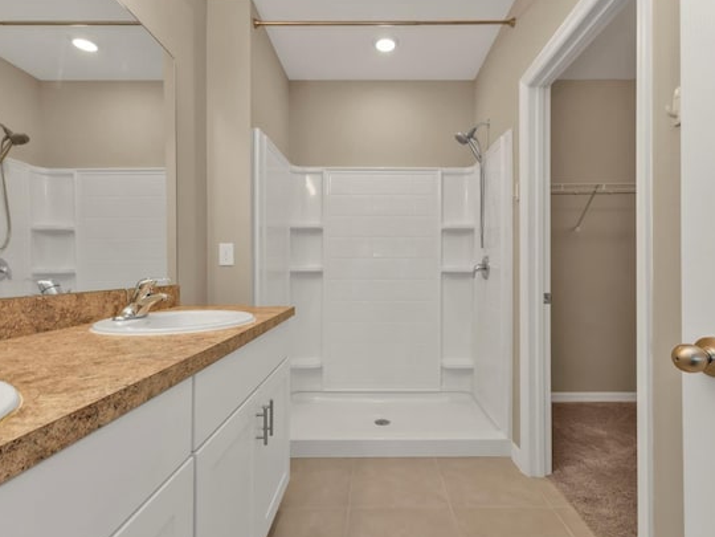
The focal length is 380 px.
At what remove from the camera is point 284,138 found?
2.76m

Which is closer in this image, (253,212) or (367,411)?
(253,212)

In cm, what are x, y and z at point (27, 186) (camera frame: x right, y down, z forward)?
(-88, -22, 106)

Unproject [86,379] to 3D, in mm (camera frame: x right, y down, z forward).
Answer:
(-431, 178, 632)

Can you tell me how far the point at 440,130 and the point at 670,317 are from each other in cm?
230

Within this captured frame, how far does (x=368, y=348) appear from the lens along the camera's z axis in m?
2.92

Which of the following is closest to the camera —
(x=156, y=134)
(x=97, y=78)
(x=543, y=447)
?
(x=97, y=78)

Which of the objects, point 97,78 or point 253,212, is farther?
point 253,212

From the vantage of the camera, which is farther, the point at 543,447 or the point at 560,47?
the point at 543,447

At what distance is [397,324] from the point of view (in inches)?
115

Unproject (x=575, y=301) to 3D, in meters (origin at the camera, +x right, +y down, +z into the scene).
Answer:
(1.66, 0.25, 2.83)

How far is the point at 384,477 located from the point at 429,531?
406mm

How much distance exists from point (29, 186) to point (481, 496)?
6.63 ft

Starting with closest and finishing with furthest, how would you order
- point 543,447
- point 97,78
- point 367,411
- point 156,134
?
1. point 97,78
2. point 156,134
3. point 543,447
4. point 367,411

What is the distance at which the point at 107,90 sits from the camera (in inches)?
51.8

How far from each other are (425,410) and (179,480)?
2111mm

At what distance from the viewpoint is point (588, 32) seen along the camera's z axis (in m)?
1.37

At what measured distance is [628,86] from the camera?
2.79 m

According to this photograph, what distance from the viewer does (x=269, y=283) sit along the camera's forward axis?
2238 mm

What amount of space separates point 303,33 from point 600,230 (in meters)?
2.49

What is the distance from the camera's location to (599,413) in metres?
2.62

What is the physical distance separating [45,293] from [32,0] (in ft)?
2.68

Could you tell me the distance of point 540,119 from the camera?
71.5 inches
